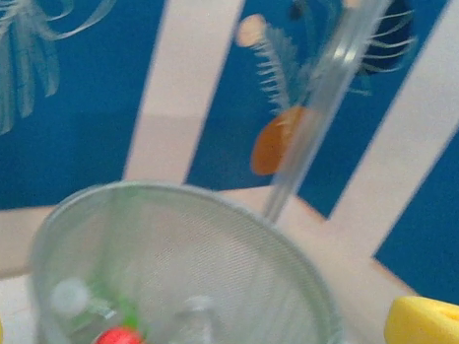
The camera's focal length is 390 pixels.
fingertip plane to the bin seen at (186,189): 32 centimetres
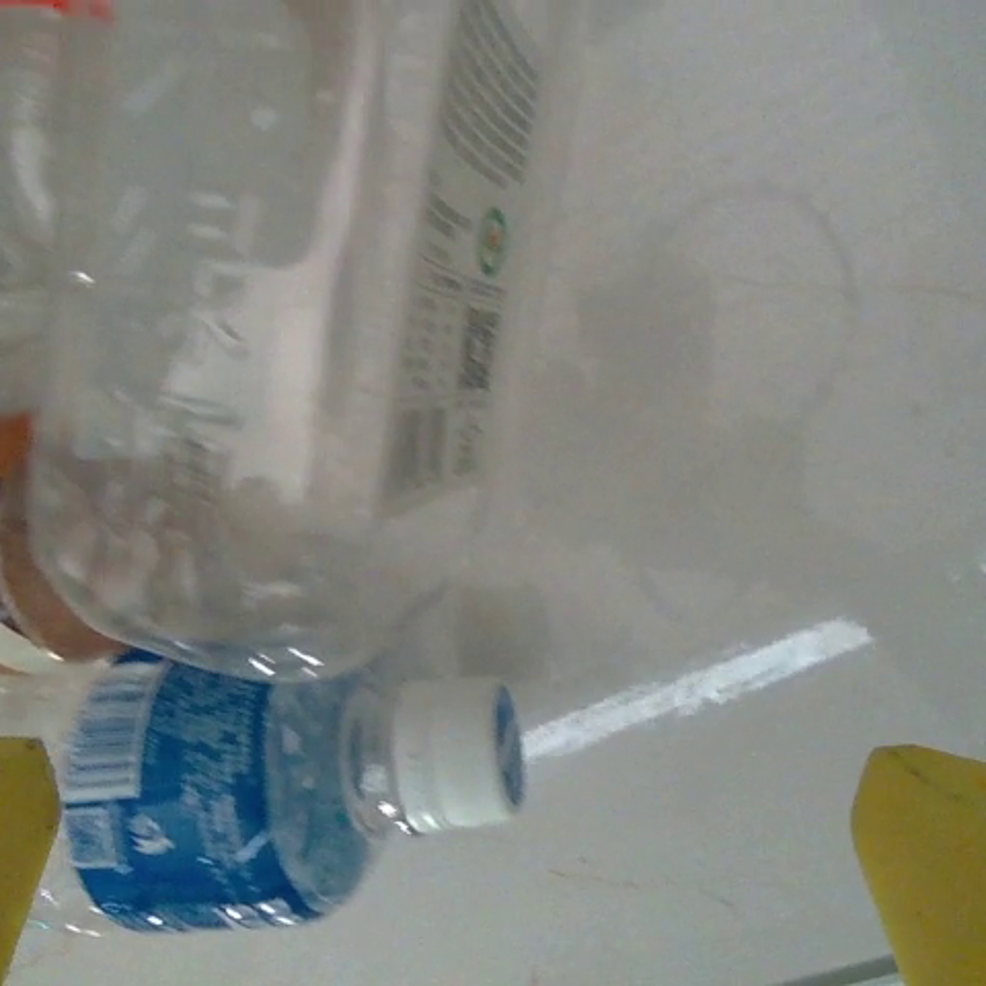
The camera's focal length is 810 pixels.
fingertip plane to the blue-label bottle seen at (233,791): 4 centimetres
